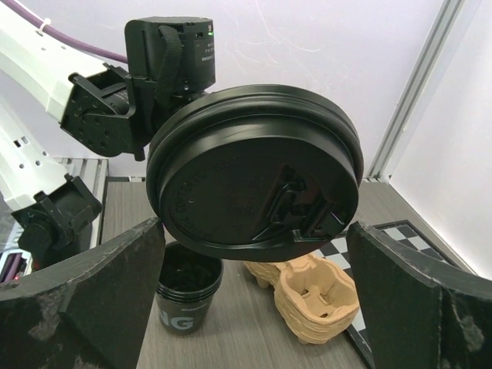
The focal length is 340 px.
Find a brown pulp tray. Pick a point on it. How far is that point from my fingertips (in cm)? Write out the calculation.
Where the fingertips would meet: pixel (254, 228), depth ≈ 14.9 cm
Brown pulp tray: pixel (317, 296), depth ≈ 50.1 cm
Forward = object depth - fingertip depth = 50.1 - 14.9 = 35.2 cm
Right of the fingertips ≈ 8.6 cm
Down from the fingertips ≈ 14.4 cm
Distance = √(forward² + right² + down²) = √(35.2² + 8.6² + 14.4²) = 39.0 cm
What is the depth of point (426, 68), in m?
0.800
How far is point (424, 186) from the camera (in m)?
0.831
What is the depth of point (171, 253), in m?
0.439
